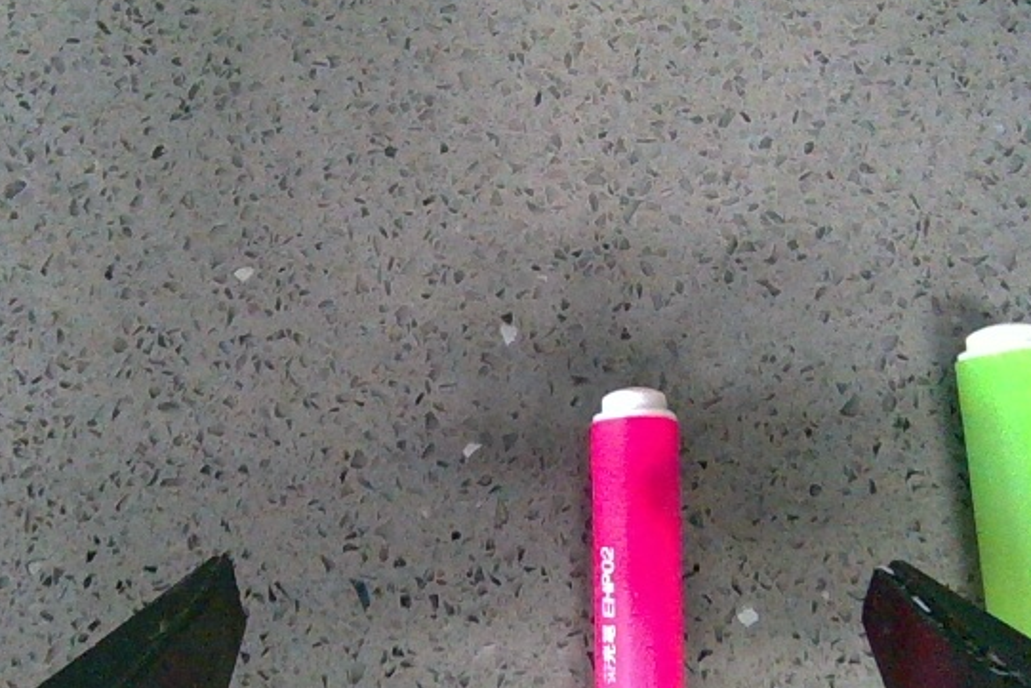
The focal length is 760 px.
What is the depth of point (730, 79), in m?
0.151
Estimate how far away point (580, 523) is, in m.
0.137
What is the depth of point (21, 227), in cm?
15.0
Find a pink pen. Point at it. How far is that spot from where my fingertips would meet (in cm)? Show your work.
Where the fingertips would meet: at (538, 582), depth ~ 10.0 cm
Pink pen: at (637, 631), depth ~ 12.3 cm
Ahead = object depth - fingertip depth = 12.3 - 10.0 = 2.3 cm
Right of the fingertips ~ 1.8 cm
Down from the fingertips ~ 1.3 cm
Distance = sqrt(ahead**2 + right**2 + down**2) = sqrt(2.3**2 + 1.8**2 + 1.3**2) = 3.2 cm
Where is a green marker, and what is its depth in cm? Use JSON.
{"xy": [1024, 486], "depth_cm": 12.6}
